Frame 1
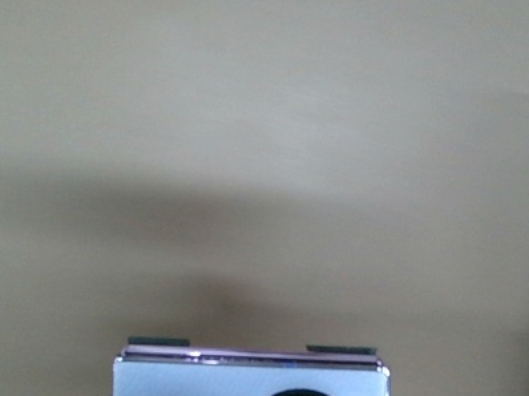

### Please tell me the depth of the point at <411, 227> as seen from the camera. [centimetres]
31.2

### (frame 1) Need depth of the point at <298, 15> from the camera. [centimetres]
30.0

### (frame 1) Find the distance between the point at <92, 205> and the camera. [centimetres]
30.0

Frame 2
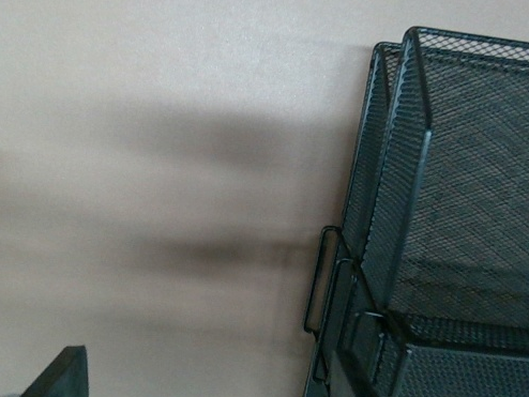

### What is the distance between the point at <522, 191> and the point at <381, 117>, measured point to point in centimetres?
14.3

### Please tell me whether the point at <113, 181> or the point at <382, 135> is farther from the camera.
point at <113, 181>

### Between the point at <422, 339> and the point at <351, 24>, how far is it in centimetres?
21.1

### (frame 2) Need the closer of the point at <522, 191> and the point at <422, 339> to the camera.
point at <422, 339>

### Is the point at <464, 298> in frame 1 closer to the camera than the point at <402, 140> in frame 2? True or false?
False.

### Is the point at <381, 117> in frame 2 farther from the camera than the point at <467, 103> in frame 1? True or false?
False.

